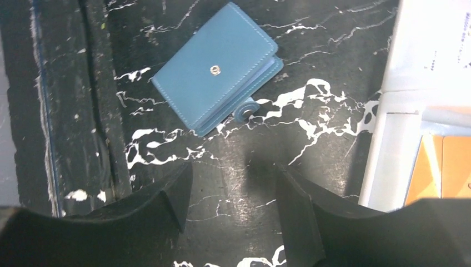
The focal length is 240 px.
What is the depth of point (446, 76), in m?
0.142
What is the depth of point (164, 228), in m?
0.091
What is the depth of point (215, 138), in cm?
23.5
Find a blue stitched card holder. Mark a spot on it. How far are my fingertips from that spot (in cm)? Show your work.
Where the fingertips would meet: at (232, 166), depth ≈ 14.9 cm
Blue stitched card holder: at (223, 65), depth ≈ 21.0 cm
Forward = object depth − fingertip depth = 21.0 − 14.9 = 6.1 cm
Right of the fingertips ≈ -0.9 cm
Down from the fingertips ≈ -8.1 cm
Distance = √(forward² + right² + down²) = √(6.1² + (-0.9)² + (-8.1)²) = 10.2 cm
